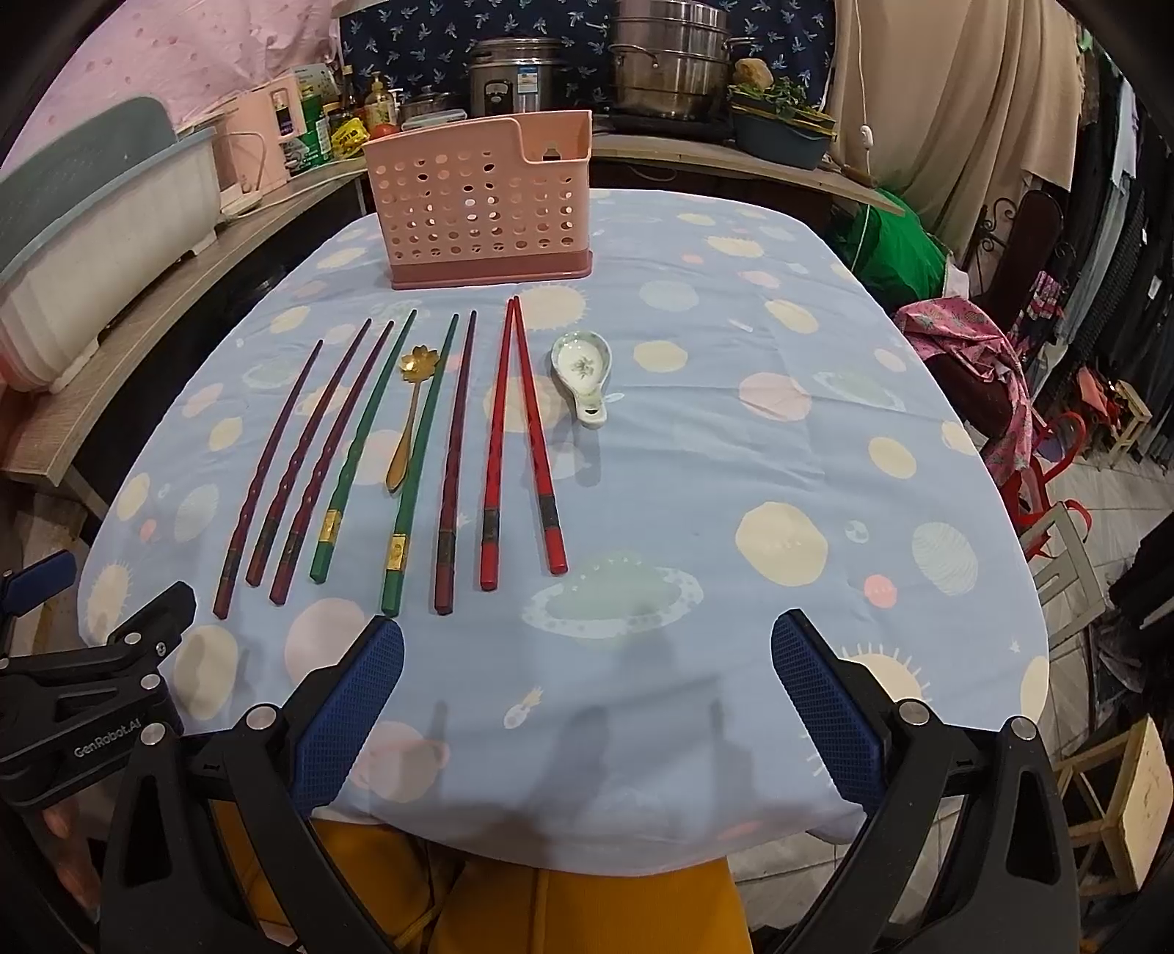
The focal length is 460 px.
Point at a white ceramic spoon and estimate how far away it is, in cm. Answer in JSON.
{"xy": [582, 370], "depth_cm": 27.6}
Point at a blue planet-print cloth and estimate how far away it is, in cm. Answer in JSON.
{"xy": [771, 454], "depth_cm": 23.7}
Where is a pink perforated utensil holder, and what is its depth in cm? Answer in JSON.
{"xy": [485, 202], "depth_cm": 29.9}
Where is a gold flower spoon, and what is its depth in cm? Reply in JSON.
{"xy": [410, 412], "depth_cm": 26.0}
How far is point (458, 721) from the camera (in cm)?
15.6
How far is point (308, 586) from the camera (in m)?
0.189
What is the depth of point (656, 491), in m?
0.223
